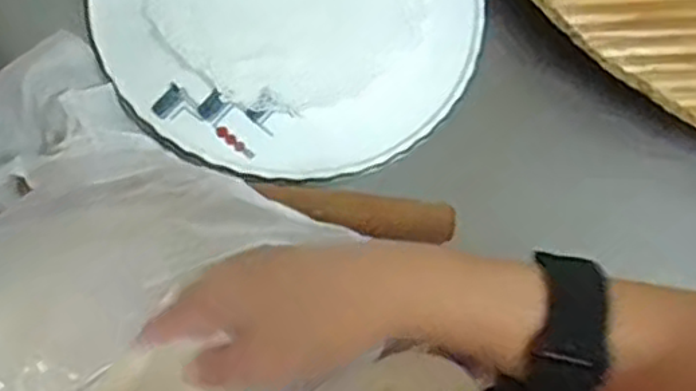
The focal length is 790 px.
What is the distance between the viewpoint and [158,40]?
536 millimetres

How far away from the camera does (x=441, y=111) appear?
55.0 centimetres

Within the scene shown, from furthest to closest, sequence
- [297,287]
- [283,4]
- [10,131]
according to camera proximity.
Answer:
[283,4], [10,131], [297,287]

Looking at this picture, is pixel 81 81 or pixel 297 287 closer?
pixel 297 287

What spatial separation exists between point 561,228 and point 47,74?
38.4 centimetres

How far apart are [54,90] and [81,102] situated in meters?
0.03

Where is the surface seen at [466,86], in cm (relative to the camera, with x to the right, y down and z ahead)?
(8.1, -7.6, 56.1)

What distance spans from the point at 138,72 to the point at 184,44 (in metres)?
0.04

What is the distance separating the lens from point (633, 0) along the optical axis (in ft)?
1.82

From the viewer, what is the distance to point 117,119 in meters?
0.51

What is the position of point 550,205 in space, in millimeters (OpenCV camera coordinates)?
(147, 6, 606)

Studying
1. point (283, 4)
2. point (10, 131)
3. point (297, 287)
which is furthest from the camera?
point (283, 4)

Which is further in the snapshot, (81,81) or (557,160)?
(557,160)

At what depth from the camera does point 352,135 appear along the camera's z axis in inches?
21.16

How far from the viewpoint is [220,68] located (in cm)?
53.8

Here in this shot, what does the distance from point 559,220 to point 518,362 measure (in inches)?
12.44

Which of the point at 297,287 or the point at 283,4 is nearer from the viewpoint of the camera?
the point at 297,287

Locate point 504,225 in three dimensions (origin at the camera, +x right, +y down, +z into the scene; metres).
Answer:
(0.115, 0.021, 0.611)

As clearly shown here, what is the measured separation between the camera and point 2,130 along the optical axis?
0.50 m

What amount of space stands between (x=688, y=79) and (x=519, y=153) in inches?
4.74

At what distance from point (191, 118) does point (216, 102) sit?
0.02m

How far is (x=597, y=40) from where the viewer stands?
0.54 meters

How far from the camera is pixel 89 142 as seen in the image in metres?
0.49
